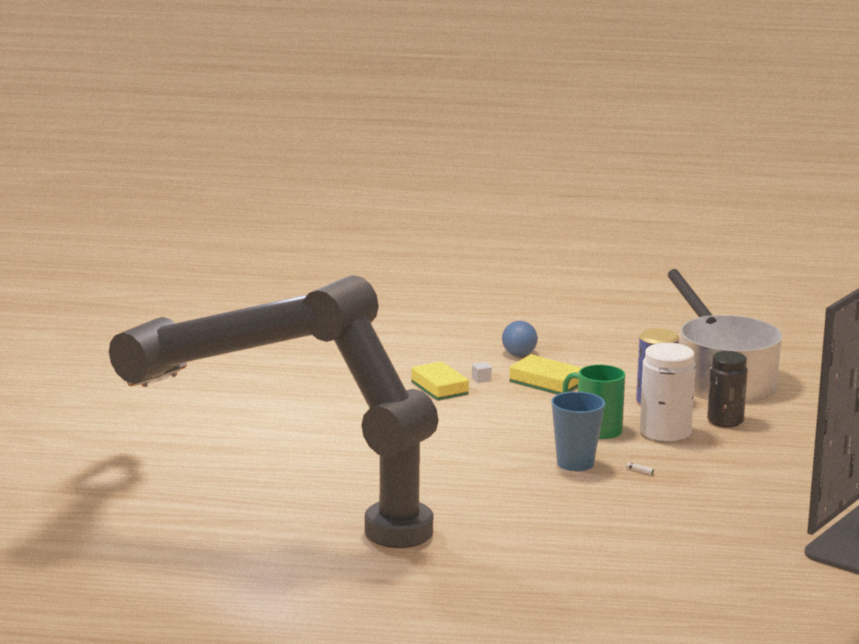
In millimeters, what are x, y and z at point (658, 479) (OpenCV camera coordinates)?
(352, 242, 3397)

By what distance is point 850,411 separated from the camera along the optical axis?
9.721 feet

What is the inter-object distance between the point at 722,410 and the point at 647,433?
13.7 cm

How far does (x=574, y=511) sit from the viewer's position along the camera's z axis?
3285 millimetres

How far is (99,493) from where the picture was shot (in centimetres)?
331.9

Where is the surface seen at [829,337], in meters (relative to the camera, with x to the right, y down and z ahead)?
(0.516, 0.020, 2.851)

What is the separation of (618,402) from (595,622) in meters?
0.63

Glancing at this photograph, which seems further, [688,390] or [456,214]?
[456,214]

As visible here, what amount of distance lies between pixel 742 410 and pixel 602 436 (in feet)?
0.79

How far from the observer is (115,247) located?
439.4 centimetres

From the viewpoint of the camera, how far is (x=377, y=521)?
10.371 ft

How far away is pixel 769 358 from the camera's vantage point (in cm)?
367.8

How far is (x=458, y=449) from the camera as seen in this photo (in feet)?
11.46

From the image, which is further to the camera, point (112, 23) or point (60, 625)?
point (112, 23)

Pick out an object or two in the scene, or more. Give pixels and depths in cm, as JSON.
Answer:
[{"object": "jar", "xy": [667, 393], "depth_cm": 349.1}, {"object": "sponge", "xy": [439, 381], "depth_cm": 368.3}]

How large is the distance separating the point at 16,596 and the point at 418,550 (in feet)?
1.86

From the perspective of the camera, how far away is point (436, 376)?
12.149 feet
